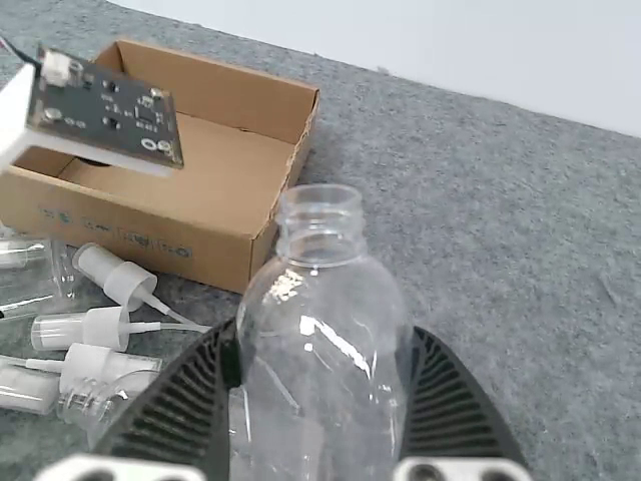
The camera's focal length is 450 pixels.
(1) Please estimate how far the surface at (108, 60) lies from the surface at (395, 53). Give it in cm. Leave out the unit.
Solution: 26.2
(2) The surface at (395, 53) and the surface at (108, 60): which one is nearer to the camera?
Solution: surface at (108, 60)
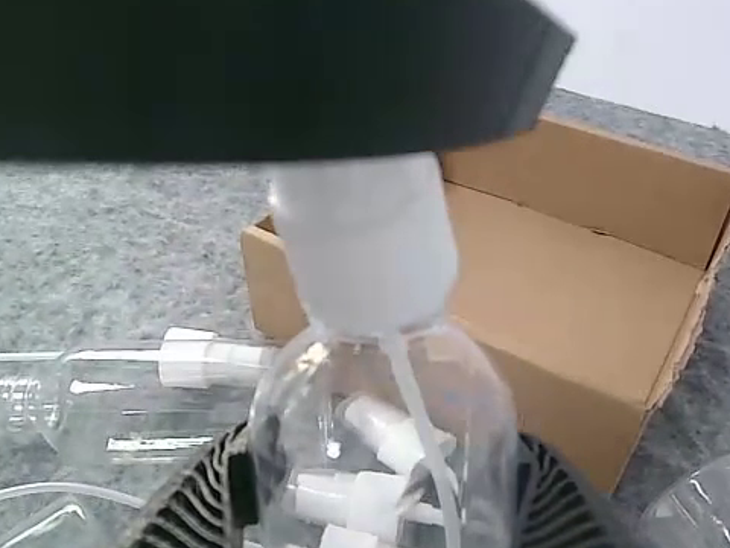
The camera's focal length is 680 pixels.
(3) Please estimate how far the upright bottle at pixel (367, 420) lies from the surface at (371, 524). Give it in cm. Leave out the unit.
Solution: 1.8
(4) The surface at (63, 402) and the upright bottle at pixel (367, 420): which one is nearer to the camera?
Solution: upright bottle at pixel (367, 420)
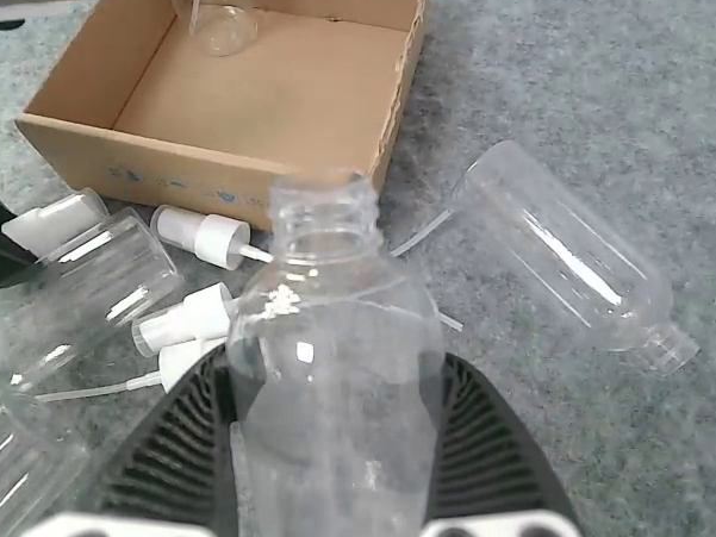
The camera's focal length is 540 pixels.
(5) Please estimate how far the surface at (547, 532) lies from the surface at (542, 310). Give it in cm. Leave out the unit.
Solution: 18.2
(6) The surface at (679, 111) and the surface at (547, 532): which one is nearer to the camera?
Solution: surface at (547, 532)
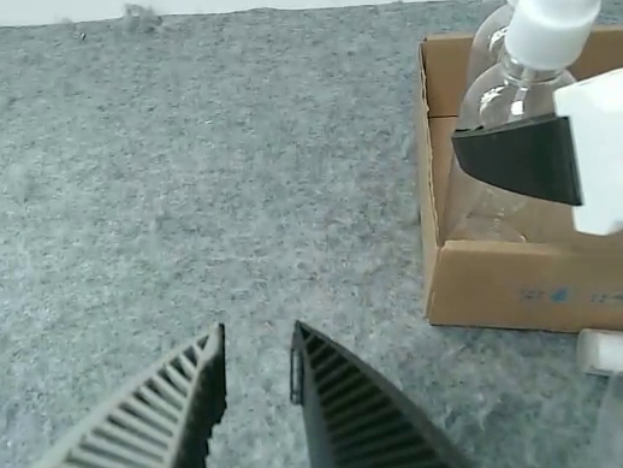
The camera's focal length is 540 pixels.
(7) Please estimate how far the box wall at pixel (523, 288) lies from the surface at (303, 443). Give it in cm. Leave out the unit.
Solution: 10.5
(8) The surface at (141, 398) and the surface at (303, 443): which one is nearer to the camera?
Solution: surface at (141, 398)
